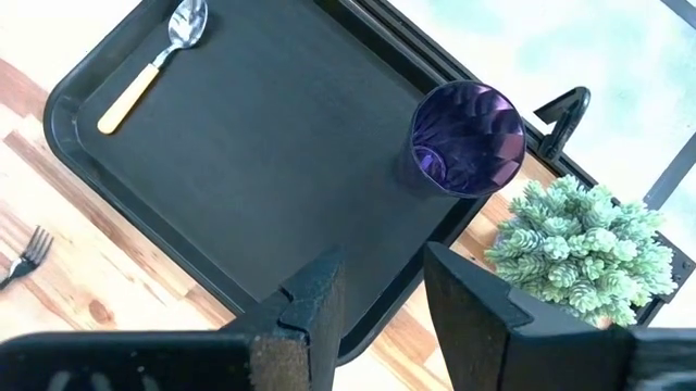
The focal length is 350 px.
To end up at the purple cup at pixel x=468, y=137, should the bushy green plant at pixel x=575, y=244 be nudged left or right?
left

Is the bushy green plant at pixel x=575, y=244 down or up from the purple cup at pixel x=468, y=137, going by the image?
down

